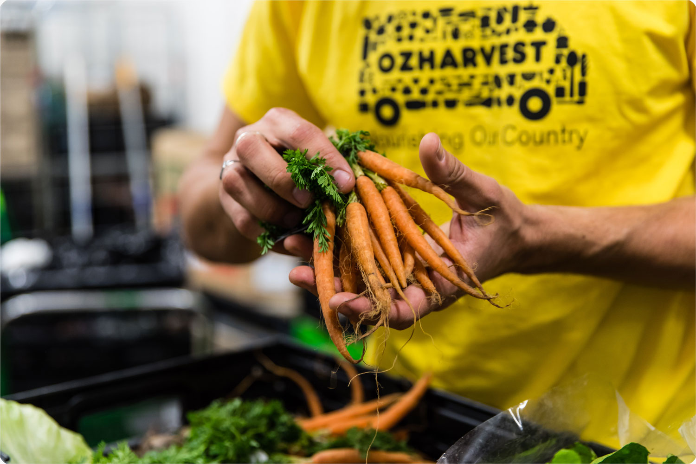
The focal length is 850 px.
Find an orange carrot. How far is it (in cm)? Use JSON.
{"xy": [328, 283], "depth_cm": 69.0}
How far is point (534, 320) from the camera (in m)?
0.860
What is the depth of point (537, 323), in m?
0.861
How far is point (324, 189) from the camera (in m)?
0.699
